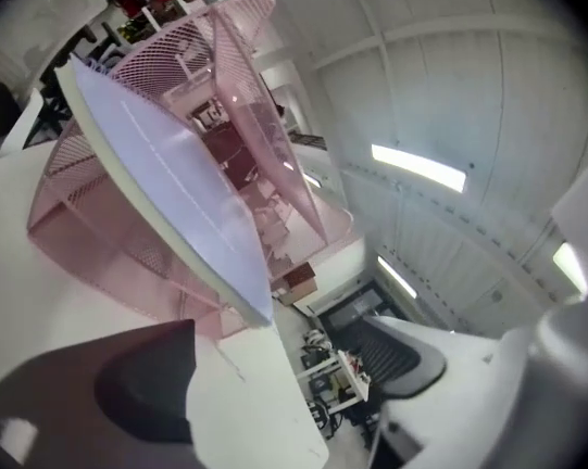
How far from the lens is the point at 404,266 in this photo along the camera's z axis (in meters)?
3.475

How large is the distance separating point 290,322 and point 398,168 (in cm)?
342.1

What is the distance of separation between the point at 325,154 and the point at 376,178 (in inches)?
72.57

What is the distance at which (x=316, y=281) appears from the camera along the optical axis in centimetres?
386.7

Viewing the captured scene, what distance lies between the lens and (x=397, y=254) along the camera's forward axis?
3.546 m

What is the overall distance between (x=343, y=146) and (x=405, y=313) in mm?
4663

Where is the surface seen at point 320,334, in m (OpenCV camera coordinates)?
(0.606, 2.205, 3.243)

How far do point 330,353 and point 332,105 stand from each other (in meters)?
4.447

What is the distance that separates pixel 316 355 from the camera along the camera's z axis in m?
2.371

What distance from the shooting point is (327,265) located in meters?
3.673

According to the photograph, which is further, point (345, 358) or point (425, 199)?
point (425, 199)

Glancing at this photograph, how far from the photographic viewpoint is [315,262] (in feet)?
11.851

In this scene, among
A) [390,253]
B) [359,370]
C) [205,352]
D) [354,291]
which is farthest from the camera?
[354,291]

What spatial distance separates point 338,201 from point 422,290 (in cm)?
306.0

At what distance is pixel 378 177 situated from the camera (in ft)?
8.819

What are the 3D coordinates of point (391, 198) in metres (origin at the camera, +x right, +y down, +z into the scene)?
(1.771, -0.665, 2.745)

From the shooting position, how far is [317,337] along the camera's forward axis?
10.496 ft

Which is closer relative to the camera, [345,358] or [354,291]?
[345,358]

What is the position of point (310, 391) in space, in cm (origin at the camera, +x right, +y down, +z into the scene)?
(29.3, 231.9, 184.5)

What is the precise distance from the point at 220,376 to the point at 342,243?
12.080ft

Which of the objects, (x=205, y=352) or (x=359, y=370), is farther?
(x=359, y=370)

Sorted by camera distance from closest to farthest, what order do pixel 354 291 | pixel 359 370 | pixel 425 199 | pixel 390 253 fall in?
1. pixel 359 370
2. pixel 425 199
3. pixel 390 253
4. pixel 354 291

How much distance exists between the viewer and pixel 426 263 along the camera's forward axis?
2.672 meters
